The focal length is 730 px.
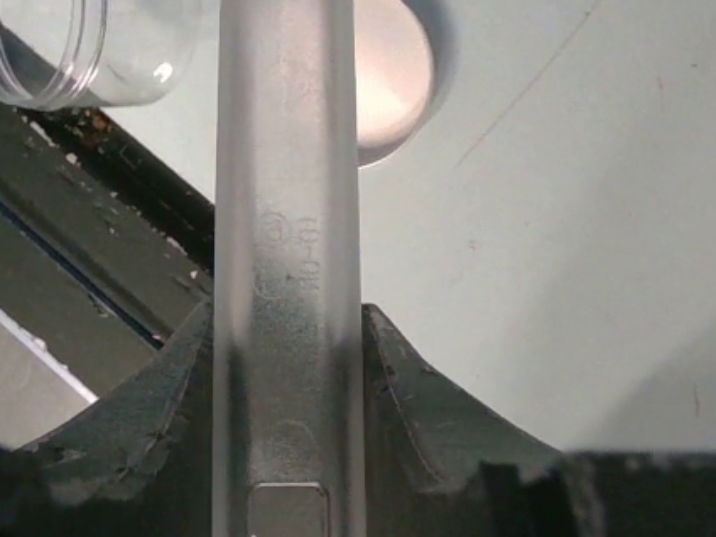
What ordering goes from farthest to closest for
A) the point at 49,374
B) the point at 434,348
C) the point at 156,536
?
the point at 49,374 → the point at 434,348 → the point at 156,536

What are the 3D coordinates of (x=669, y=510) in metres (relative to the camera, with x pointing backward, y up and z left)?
(-0.034, -0.011, -0.014)

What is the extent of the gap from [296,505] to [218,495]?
13mm

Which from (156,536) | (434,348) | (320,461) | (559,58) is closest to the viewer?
(156,536)

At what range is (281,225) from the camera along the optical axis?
0.124 metres

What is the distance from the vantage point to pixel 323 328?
0.122m

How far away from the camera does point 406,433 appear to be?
83 millimetres

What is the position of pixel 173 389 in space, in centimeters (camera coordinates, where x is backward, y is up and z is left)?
(-9.5, -1.6, 2.5)

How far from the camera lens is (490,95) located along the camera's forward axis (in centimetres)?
32.1

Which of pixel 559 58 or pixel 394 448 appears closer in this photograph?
pixel 394 448

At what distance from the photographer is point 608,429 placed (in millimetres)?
355

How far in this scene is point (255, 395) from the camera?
0.391ft

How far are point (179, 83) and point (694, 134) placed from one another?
0.780 feet

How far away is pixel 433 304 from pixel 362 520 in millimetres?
245

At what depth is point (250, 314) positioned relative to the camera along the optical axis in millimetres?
121

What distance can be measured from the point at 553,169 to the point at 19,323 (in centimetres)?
32.6

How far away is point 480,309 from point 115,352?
0.214m

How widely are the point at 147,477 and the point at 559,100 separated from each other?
11.16 inches

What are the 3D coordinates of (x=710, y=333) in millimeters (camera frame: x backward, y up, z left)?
(-327, -27, -150)

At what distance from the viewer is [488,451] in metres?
0.077

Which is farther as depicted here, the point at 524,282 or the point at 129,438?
the point at 524,282

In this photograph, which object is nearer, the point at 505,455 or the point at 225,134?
the point at 505,455

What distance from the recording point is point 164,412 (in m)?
0.088
